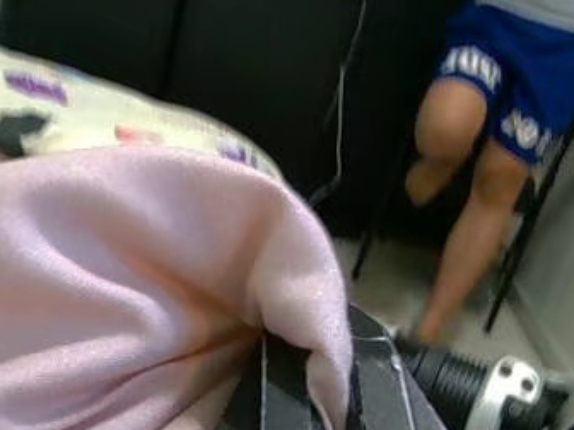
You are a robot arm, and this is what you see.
Operator: For the surface at (x=62, y=127) and the surface at (x=480, y=379), whose distance to the camera is larger?
Robot: That's the surface at (x=62, y=127).
Operator: How far into the scene is the cloth @ (x=48, y=306), counting from the camera? No need to be exact.
Robot: 91 mm, roughly.
Operator: How far off is the surface at (x=178, y=174) from whoever took this picture? No need to be exact.
Robot: The depth is 96 mm.
Operator: Check which of the surface at (x=427, y=374) and the surface at (x=125, y=120) is farther from the camera.
Robot: The surface at (x=125, y=120), I'd say.
Operator: What distance is the surface at (x=40, y=135) from the camera at? No need to be exact.
Robot: Approximately 894 mm.
Operator: How distant is the surface at (x=139, y=415) from the surface at (x=40, y=135)? No need to be exact.
Robot: I get 869 mm.
